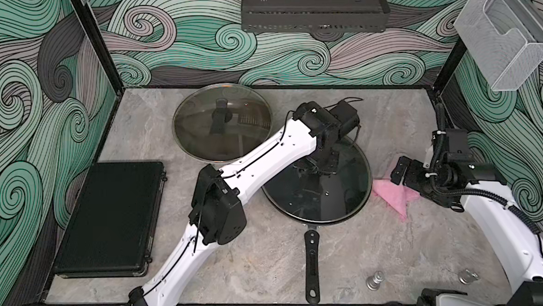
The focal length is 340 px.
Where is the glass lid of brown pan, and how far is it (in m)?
(214, 123), 0.914 m
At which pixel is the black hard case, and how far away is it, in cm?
(117, 204), 88.8 cm
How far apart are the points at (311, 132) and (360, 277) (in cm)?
44.9
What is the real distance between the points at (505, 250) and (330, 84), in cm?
86.0
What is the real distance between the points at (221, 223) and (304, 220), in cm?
33.0
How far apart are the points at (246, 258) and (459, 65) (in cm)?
94.4
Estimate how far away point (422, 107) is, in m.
1.186
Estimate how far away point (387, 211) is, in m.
0.931
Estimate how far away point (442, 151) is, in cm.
65.3
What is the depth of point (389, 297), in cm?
78.4
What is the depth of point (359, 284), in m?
0.809
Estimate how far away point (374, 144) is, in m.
1.080
